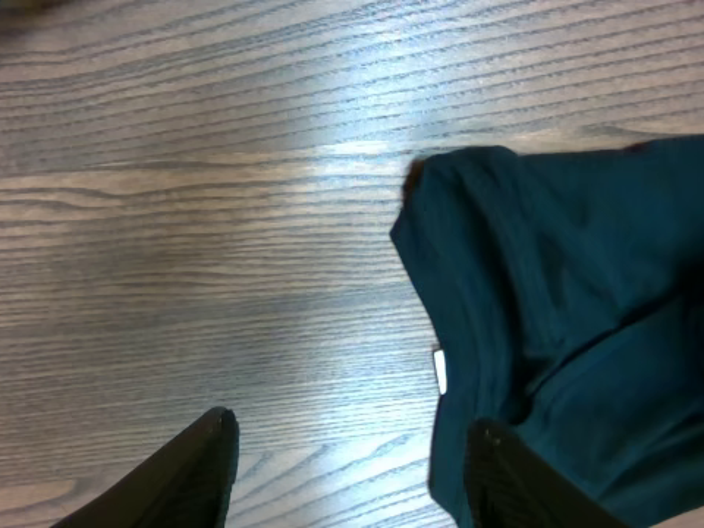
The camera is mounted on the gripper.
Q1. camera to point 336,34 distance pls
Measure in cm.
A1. Somewhere near 21.7 cm.

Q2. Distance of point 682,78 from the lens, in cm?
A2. It's roughly 24.0 cm from the lens.

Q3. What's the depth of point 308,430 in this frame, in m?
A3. Its depth is about 0.267 m.

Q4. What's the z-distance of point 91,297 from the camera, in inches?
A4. I'd say 9.2 in.

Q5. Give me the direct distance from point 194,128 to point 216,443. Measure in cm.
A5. 17.4 cm

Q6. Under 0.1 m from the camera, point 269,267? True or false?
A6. false

